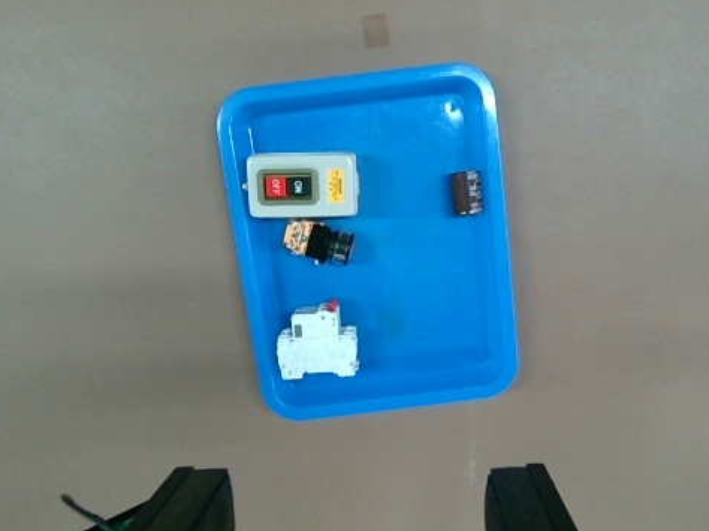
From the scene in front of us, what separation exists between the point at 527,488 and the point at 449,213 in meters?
0.437

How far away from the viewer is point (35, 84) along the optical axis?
0.588 meters

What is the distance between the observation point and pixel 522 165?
22.66 inches

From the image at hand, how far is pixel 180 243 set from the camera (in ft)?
1.992

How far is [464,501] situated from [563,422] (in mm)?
143

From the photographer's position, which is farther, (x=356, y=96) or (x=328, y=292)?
(x=328, y=292)

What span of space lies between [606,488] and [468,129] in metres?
0.428

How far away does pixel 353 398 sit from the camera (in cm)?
60.0

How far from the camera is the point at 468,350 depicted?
0.611 m

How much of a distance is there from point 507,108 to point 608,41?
4.56 inches

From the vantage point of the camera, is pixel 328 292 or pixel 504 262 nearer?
pixel 504 262

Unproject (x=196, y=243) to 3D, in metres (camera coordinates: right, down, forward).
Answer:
(-0.160, -0.023, 0.606)

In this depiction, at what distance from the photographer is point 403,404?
596 mm

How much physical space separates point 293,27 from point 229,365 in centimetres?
34.9

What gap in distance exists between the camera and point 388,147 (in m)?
0.580

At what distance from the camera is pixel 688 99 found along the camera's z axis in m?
0.556

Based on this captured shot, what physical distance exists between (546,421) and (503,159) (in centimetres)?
28.8

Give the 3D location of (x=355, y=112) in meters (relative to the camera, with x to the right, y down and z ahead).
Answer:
(0.002, -0.150, 0.576)

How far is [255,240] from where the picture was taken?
1.899 ft

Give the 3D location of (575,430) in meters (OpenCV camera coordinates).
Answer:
(0.244, 0.182, 0.620)
